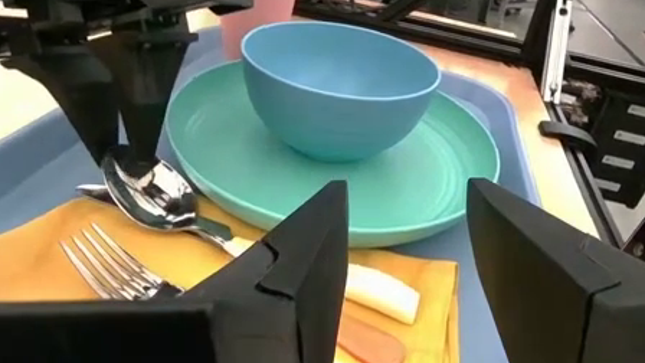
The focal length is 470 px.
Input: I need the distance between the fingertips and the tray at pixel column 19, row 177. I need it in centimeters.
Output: 29.0 cm
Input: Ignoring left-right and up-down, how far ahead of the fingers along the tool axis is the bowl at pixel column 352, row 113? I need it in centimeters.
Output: 18.1 cm
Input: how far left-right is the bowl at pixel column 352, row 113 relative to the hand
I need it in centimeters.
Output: 1.6 cm left
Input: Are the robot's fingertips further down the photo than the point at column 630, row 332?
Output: no
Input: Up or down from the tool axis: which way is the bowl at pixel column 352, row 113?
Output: down
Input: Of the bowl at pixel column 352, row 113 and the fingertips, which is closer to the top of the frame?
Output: the bowl at pixel column 352, row 113
